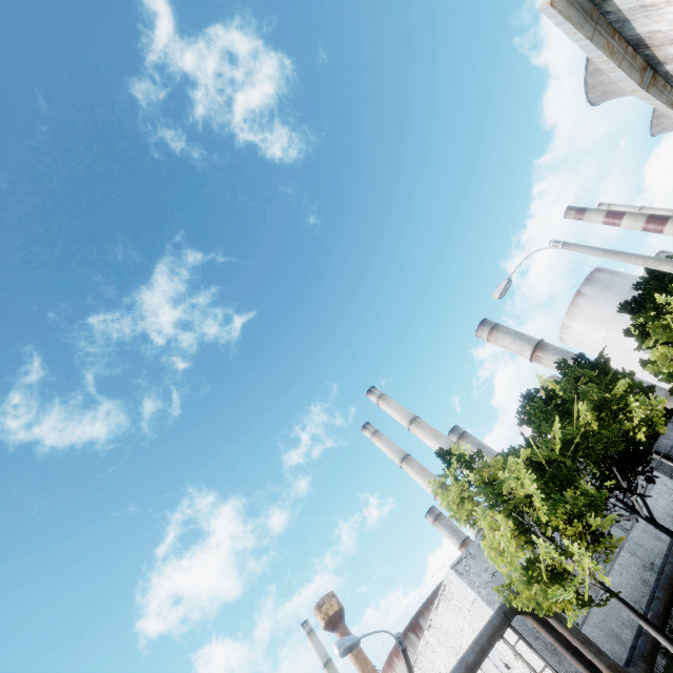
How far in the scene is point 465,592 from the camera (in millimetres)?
16922

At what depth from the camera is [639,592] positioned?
17047 millimetres

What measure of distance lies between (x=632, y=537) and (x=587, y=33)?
2502 centimetres

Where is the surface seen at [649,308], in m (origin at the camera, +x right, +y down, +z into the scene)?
(19.73, -1.76, 21.22)

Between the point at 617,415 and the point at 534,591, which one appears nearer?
the point at 534,591

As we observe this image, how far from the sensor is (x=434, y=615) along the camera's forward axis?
1925 cm

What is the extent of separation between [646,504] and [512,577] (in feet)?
22.0

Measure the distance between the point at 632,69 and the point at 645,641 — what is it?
22.2m

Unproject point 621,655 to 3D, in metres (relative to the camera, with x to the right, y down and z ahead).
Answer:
(12.44, 13.91, 14.66)

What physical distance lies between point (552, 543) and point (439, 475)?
4.54 meters

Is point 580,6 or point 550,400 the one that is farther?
point 550,400

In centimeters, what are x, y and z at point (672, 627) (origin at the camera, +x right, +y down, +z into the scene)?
(1576, 1364, 1579)

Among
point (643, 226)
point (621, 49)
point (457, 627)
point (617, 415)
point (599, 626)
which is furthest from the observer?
point (643, 226)

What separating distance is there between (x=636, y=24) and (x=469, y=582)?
22.8 meters

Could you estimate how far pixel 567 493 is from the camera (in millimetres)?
13055

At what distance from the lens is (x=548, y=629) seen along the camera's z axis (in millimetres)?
14312

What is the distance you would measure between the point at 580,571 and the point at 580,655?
17.1ft

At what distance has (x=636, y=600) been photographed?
1669cm

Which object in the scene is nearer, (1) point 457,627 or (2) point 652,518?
(2) point 652,518

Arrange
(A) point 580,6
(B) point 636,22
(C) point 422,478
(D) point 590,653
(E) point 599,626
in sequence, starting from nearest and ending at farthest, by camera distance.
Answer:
(A) point 580,6, (B) point 636,22, (D) point 590,653, (E) point 599,626, (C) point 422,478

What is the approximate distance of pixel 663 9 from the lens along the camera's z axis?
30.1 ft

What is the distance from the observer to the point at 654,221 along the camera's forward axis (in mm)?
70562

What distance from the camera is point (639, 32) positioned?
1053 cm
